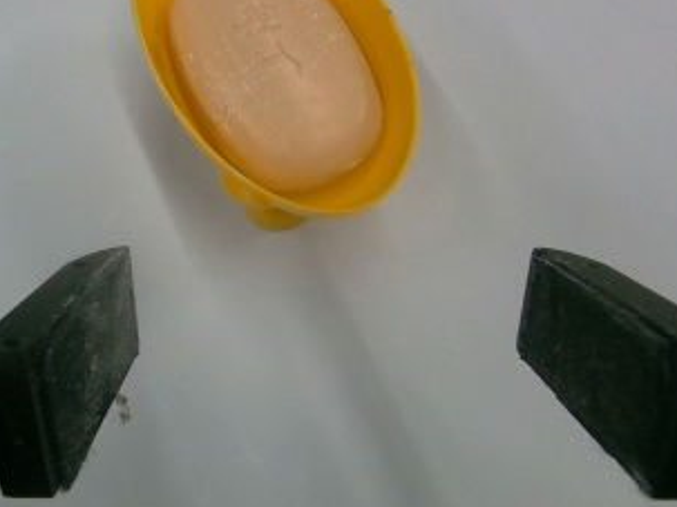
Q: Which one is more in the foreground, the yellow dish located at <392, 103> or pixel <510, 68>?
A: the yellow dish located at <392, 103>
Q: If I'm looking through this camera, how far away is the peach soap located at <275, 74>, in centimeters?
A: 15 centimeters
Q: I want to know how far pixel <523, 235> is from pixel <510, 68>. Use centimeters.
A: 8 centimeters
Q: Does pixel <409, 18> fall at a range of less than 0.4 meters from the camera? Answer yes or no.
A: yes
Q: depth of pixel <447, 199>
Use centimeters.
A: 20 centimeters
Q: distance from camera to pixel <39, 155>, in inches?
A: 7 inches
